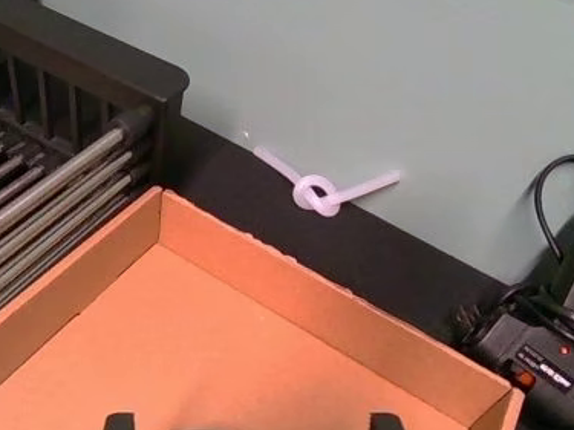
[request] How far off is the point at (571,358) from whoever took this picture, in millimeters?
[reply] About 283 millimeters
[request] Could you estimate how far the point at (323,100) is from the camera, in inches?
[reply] About 14.4 inches
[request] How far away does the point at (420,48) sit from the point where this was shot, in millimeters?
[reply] About 319 millimeters
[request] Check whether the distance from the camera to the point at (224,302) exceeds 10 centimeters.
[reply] Yes
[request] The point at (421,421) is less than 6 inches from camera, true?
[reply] No
